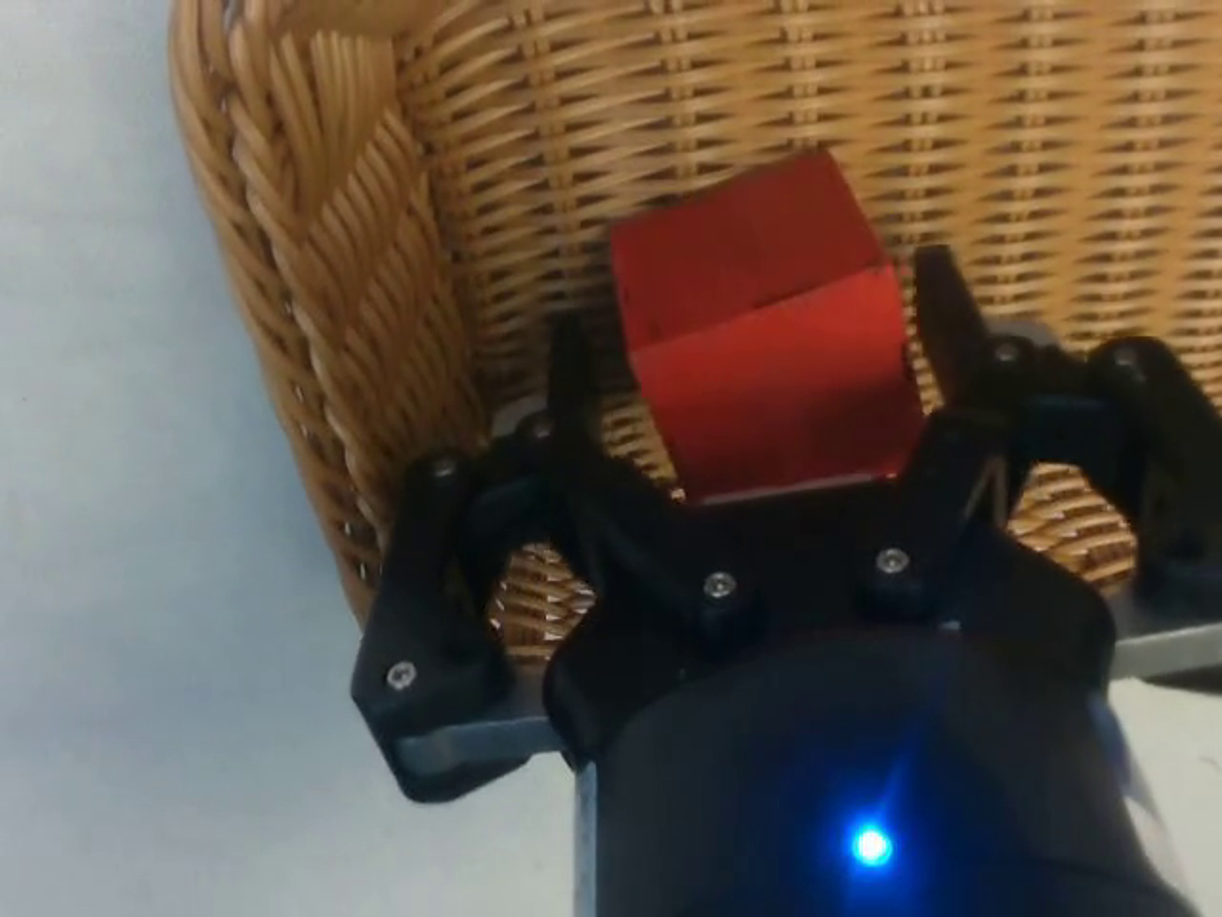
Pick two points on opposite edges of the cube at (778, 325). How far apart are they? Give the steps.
True span ≈ 5.0 cm
Endpoints: (627, 350), (903, 306)
Span in pixels = √((903 − 627)² + (350 − 306)²) = 279 px
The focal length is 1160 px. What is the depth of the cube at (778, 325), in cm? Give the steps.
Depth = focal length × true span ÷ span in pixels = 1160 × 5.0 ÷ 279 = 20.8 cm
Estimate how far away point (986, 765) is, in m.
0.11
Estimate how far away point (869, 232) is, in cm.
21.2
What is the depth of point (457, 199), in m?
0.24
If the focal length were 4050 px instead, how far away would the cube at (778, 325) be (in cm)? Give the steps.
Depth = focal length × true span ÷ span in pixels = 4050 × 5.0 ÷ 279 = 72.6 cm
